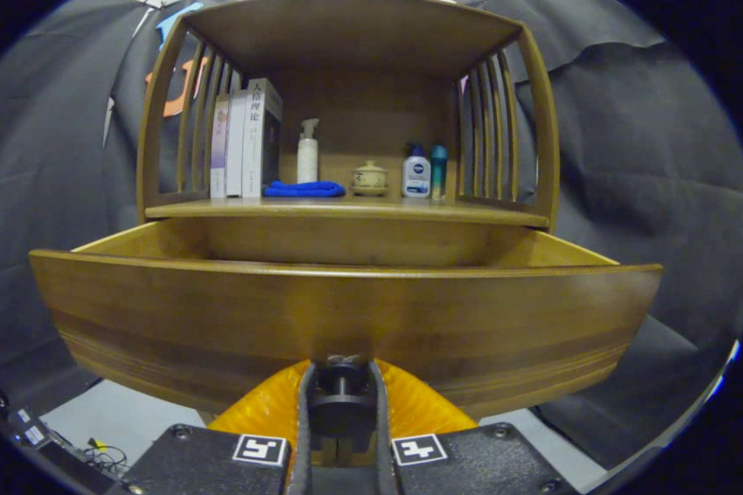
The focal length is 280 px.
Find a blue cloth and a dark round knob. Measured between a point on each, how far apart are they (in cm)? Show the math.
Blue cloth: at (304, 189), depth ≈ 49.2 cm
Dark round knob: at (341, 385), depth ≈ 11.6 cm
Offset across the image ≈ 21.1 cm
Depth offset = 49.2 - 11.6 = 37.6 cm
Distance = √(offset across the image² + depth offset²) = √(21.1² + 37.6²) = 43.1 cm
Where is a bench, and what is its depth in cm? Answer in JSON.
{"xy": [347, 210], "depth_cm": 30.6}
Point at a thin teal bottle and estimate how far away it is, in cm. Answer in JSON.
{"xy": [438, 170], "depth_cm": 58.9}
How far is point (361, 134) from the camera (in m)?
0.597
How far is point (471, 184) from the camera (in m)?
0.548
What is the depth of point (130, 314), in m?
0.136
